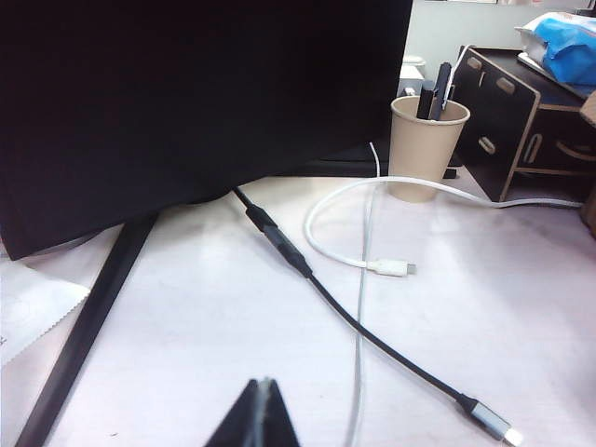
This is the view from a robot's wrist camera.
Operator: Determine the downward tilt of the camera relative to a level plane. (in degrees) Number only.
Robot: 34
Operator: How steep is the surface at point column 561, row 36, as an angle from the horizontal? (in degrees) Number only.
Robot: 40
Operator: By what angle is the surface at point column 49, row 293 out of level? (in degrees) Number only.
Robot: 11
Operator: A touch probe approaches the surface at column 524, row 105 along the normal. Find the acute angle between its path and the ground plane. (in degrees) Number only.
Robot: 1
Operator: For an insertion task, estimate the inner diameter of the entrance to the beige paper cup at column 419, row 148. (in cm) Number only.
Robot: 6
